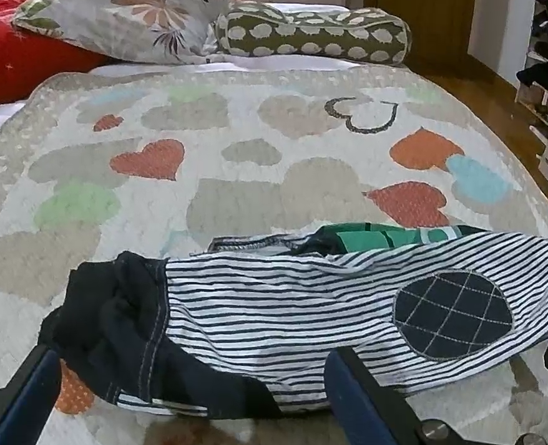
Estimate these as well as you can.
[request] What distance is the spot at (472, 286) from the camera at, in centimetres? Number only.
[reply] 29.4
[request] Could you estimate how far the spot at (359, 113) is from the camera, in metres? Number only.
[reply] 0.546
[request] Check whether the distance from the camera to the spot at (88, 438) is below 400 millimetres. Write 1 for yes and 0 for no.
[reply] 1
